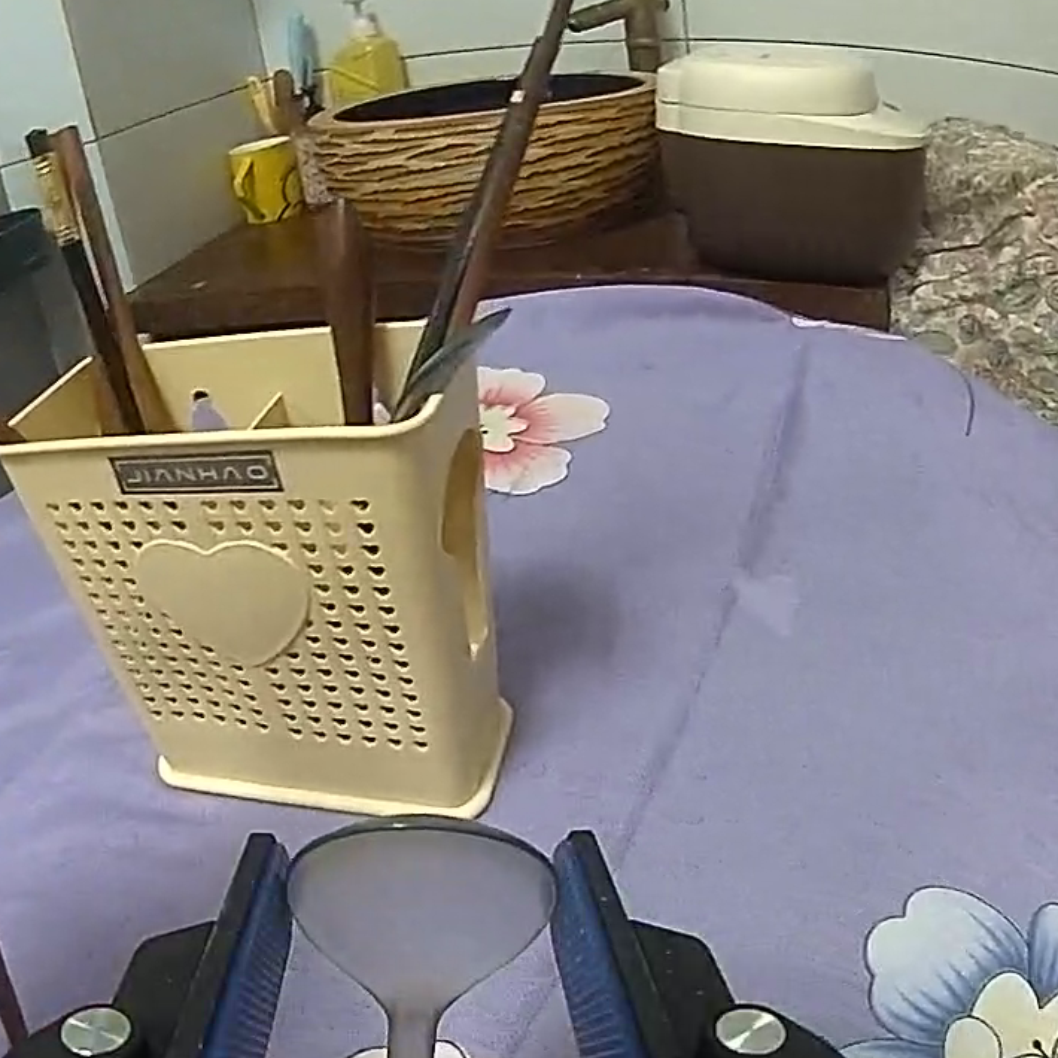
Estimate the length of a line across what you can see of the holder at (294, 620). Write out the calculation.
Physical span ≈ 16.7 cm
Edge pixels: (225, 337), (273, 800)
Span in the image = √((273 - 225)² + (800 - 337)²) = 465 px
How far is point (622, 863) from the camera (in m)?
0.29
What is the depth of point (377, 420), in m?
0.28
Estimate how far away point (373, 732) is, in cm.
29.8
